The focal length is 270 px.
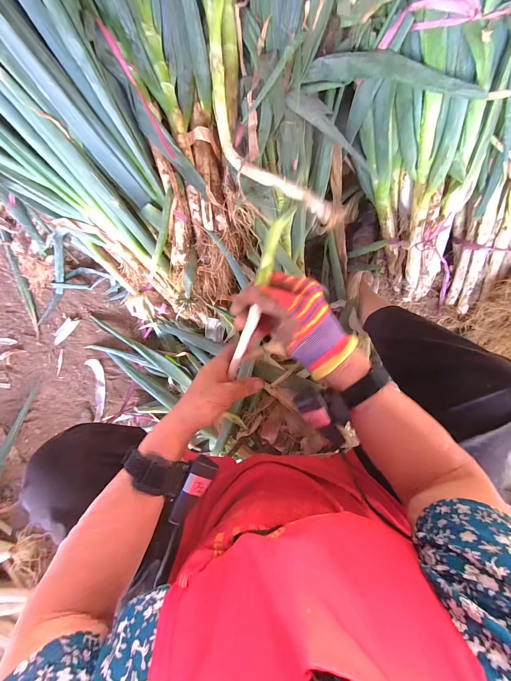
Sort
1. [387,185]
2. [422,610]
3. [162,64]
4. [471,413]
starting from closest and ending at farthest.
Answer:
[422,610] < [471,413] < [162,64] < [387,185]

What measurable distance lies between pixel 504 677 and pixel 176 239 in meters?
0.593

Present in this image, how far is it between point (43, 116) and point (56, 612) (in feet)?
2.062

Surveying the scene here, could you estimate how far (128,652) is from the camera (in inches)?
7.52

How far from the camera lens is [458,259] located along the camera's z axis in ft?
2.186

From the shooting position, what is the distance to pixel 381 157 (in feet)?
1.702

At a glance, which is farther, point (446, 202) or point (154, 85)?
point (446, 202)

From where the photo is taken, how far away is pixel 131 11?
0.410 metres

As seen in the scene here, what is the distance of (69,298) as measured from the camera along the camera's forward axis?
2.607 feet

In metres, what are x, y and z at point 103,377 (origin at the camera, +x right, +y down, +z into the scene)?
(-0.427, 0.105, 0.758)

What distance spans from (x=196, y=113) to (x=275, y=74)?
0.144 m

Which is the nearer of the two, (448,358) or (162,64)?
(448,358)

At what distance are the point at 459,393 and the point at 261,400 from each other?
351 millimetres

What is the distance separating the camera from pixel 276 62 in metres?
0.440

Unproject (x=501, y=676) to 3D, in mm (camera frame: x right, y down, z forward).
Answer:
(122, 167, 134)

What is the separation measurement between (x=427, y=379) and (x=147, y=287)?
636 millimetres

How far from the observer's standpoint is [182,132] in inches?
18.40

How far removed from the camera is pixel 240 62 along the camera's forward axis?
1.535ft

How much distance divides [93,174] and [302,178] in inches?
14.68

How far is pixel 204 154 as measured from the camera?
491 mm

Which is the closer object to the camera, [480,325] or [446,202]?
[446,202]

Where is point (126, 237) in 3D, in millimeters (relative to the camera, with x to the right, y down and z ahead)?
(-263, -211, 550)

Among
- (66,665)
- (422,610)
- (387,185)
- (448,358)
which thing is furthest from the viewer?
(387,185)
